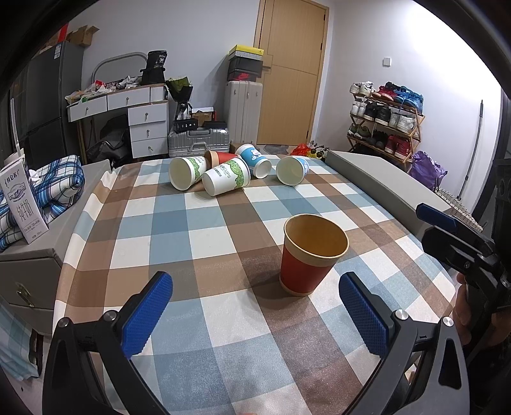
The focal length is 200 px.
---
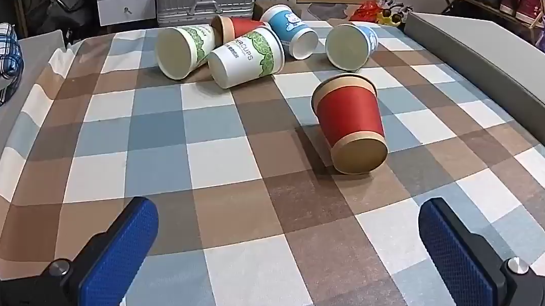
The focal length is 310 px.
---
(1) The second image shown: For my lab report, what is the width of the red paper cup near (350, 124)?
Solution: 0.058 m
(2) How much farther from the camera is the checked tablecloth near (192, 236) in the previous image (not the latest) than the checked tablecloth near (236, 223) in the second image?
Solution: 0.055 m
